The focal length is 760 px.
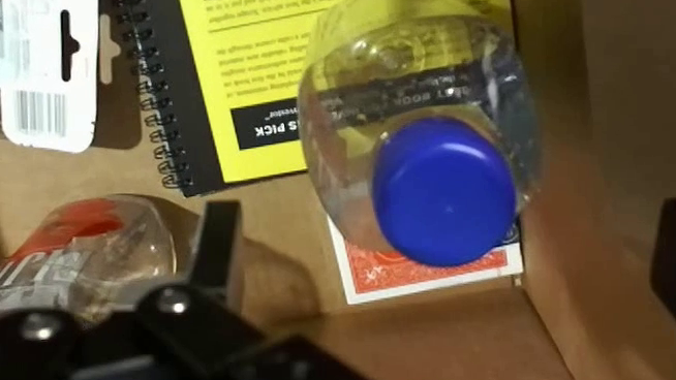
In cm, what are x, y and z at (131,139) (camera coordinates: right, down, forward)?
(-10.4, -2.5, 37.9)

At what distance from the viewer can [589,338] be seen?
29.0 cm

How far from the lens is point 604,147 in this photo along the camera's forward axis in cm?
20.2

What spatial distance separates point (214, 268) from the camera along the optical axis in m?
0.13

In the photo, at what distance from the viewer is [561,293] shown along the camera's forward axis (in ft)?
1.07

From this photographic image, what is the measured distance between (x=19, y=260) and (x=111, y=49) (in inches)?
4.37

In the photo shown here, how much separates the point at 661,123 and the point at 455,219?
5.9 cm

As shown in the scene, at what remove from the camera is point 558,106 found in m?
0.28

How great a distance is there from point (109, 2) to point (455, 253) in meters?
0.25

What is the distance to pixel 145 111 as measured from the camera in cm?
37.5

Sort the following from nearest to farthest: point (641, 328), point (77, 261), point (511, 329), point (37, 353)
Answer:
point (37, 353)
point (641, 328)
point (77, 261)
point (511, 329)

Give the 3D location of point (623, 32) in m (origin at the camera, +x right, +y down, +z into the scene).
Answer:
(0.068, -0.037, 0.181)

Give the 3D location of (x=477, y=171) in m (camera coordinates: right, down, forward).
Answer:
(0.028, -0.004, 0.157)

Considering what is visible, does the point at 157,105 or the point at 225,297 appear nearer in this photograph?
the point at 225,297

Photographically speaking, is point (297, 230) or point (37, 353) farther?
point (297, 230)

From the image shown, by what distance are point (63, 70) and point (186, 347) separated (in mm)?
274

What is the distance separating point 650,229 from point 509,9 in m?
0.15

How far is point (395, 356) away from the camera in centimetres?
37.0

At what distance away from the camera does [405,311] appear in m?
0.40

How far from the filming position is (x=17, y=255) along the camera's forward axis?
12.66 inches

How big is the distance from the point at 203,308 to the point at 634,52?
0.401 ft

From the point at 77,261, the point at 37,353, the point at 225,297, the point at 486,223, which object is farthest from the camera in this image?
the point at 77,261

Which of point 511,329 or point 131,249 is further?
point 511,329
